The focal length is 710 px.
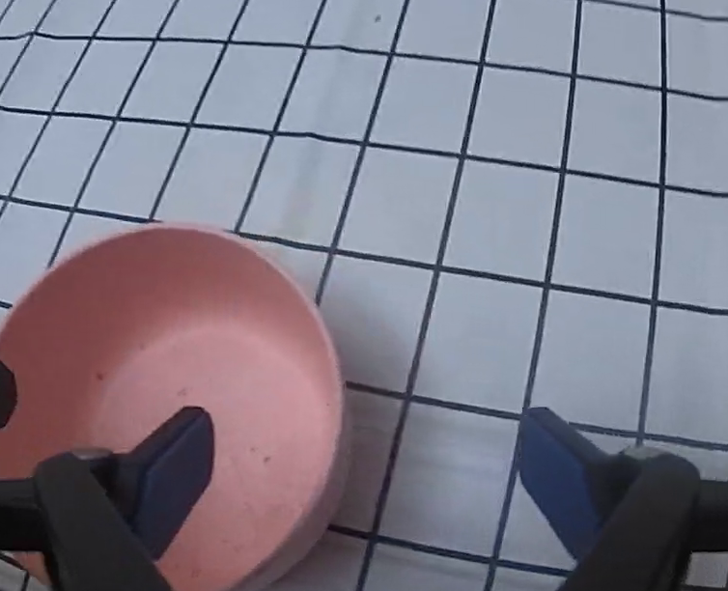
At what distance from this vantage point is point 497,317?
9.56 inches

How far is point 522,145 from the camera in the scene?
0.881 ft

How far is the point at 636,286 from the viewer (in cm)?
24.0

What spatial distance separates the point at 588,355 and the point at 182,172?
0.174 metres

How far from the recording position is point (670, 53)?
0.910ft

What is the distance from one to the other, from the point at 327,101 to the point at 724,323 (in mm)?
178

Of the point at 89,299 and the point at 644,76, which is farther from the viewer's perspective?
the point at 644,76

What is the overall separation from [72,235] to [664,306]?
23.2 cm

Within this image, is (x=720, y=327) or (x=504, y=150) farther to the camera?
(x=504, y=150)

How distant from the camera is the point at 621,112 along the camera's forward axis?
0.882 ft

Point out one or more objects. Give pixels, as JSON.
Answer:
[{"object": "pink bowl", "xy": [177, 404]}]

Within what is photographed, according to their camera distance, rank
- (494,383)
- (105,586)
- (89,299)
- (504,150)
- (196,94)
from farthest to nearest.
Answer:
(196,94), (504,150), (494,383), (89,299), (105,586)

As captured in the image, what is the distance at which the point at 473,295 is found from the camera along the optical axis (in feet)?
0.811

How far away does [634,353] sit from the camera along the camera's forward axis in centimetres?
23.0

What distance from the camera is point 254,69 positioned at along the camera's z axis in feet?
0.994

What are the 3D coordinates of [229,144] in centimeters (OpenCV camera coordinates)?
(-5.6, -6.2, 28.8)

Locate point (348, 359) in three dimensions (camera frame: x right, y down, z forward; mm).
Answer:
(-5, 22, 244)
